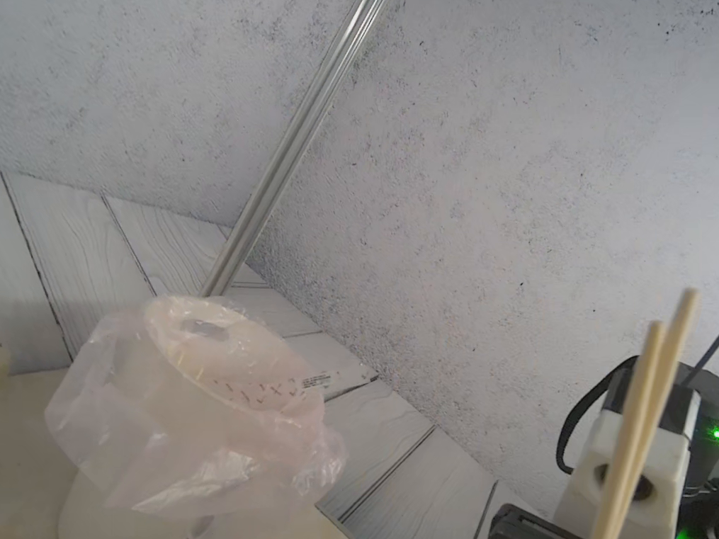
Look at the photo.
**how far is the point at (x=245, y=248) from the point at (x=412, y=387) in real life
1. 5.0 cm
2. 19.2 cm
3. 37.4 cm
4. 9.8 cm**
3

**distance camera the point at (x=412, y=387)
1. 20.8 cm
2. 77.5 cm
3. 40.2 cm**
2

**Quick sanity check: the point at (x=171, y=72) more than 36 cm out from the camera?
1. No
2. Yes**
2

**Please report the distance between the lens and the point at (x=262, y=374).
1. 170.1 cm
2. 52.4 cm
3. 306.2 cm
4. 94.4 cm**
2

